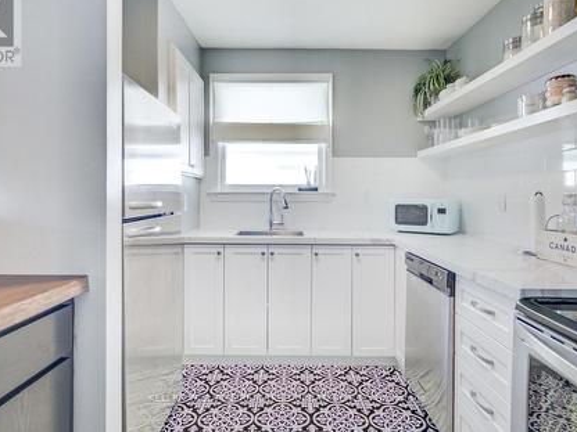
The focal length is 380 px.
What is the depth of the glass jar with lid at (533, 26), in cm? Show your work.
Opposite edges: (540, 5), (523, 47)
Real size: about 22.7 cm
Size in the image = sqrt((540 - 523)^2 + (47 - 5)^2) = 45 px
Depth = focal length * real size / size in the image = 380 * 22.7 / 45 = 191.7 cm
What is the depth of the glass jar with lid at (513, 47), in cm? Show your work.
Opposite edges: (521, 36), (504, 60)
Real size: about 15.9 cm
Size in the image = sqrt((521 - 504)^2 + (60 - 36)^2) = 29 px
Depth = focal length * real size / size in the image = 380 * 15.9 / 29 = 208.3 cm
